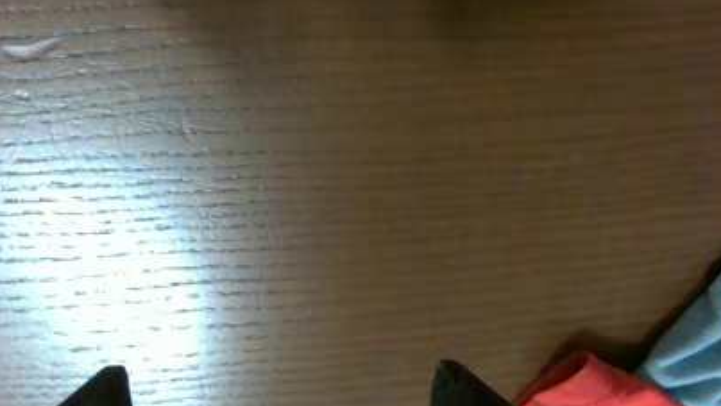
How far off is pixel (x=668, y=324) from whoever took this picture?
22.4cm.
Which one is closer to the lens, pixel (x=483, y=270) or pixel (x=95, y=308), in this image?
Pixel (x=95, y=308).
Guess how far pixel (x=185, y=25) is from the lens.
13.4cm.
What's the camera's distance to pixel (x=208, y=219)?
15.9cm.
